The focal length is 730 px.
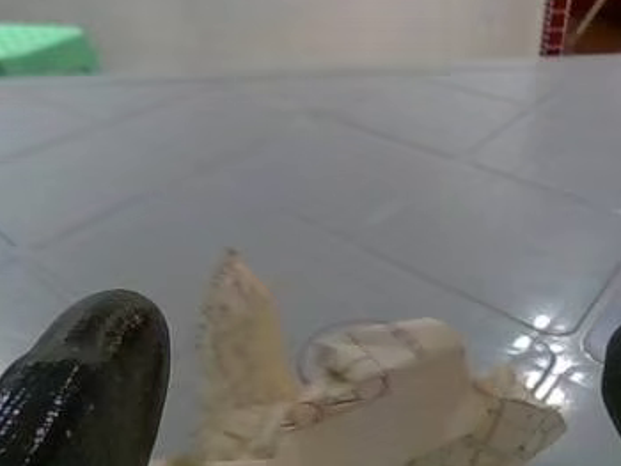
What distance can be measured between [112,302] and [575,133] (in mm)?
422

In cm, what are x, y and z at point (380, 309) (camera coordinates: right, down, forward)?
(2.8, 3.0, 28.5)

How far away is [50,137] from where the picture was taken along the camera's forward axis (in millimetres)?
491

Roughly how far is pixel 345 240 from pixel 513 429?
178 millimetres

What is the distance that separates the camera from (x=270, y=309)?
0.212 m

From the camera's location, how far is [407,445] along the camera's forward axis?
0.521 feet

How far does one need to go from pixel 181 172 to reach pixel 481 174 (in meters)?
0.173

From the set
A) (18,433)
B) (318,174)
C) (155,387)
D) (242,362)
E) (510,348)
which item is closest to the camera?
(18,433)

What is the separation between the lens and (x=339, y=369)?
164mm

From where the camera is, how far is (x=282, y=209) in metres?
0.374

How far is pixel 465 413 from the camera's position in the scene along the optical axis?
0.166 m

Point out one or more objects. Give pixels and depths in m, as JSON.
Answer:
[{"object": "wrapper", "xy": [338, 461], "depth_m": 0.153}]

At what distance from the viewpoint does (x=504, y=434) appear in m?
0.171

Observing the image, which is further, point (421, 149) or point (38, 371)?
point (421, 149)

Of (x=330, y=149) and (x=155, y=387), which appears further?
(x=330, y=149)

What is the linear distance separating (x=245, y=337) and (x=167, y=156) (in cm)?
26.6

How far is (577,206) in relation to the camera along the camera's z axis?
1.198 feet

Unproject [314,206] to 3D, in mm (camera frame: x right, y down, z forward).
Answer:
(3, -13, 377)
